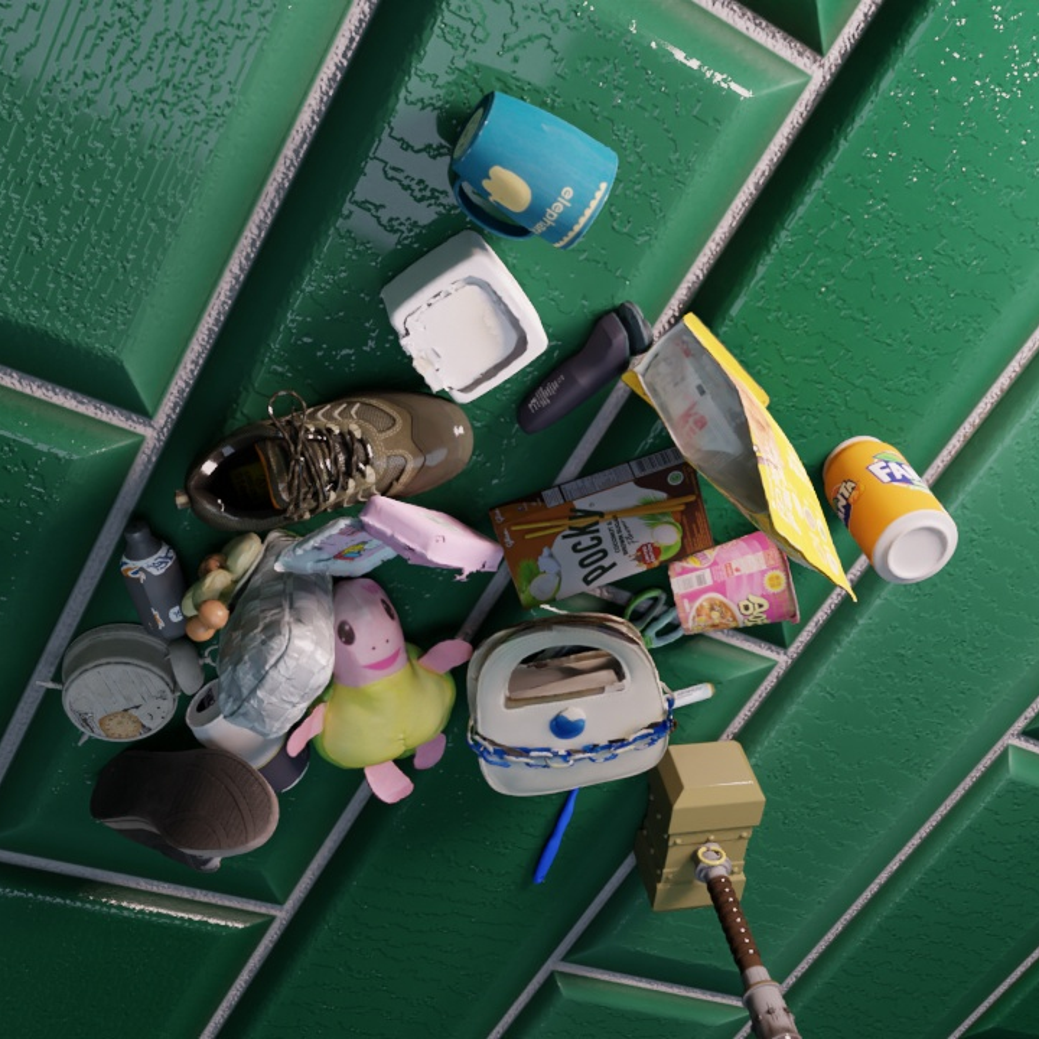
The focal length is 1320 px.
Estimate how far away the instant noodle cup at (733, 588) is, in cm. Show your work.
Endpoints: (673, 597), (790, 573)
Actual size ≈ 11.3 cm
Size in pixels = sqrt((790 - 673)^2 + (597 - 573)^2) = 119 px
Depth = focal length * actual size / size in pixels = 1320 * 11.3 / 119 = 125.3 cm
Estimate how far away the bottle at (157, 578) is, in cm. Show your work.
Endpoints: (131, 519), (179, 639)
Actual size ≈ 10.9 cm
Size in pixels = sqrt((179 - 131)^2 + (639 - 519)^2) = 129 px
Depth = focal length * actual size / size in pixels = 1320 * 10.9 / 129 = 111.5 cm
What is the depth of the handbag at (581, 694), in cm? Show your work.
Endpoints: (467, 705), (671, 705)
Actual size ≈ 19.2 cm
Size in pixels = 671 - 467 = 204 px
Depth = focal length * actual size / size in pixels = 1320 * 19.2 / 204 = 124.2 cm
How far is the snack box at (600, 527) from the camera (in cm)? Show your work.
Endpoints: (504, 560), (701, 491)
Actual size ≈ 19.0 cm
Size in pixels = sqrt((701 - 504)^2 + (560 - 491)^2) = 209 px
Depth = focal length * actual size / size in pixels = 1320 * 19.0 / 209 = 120.0 cm
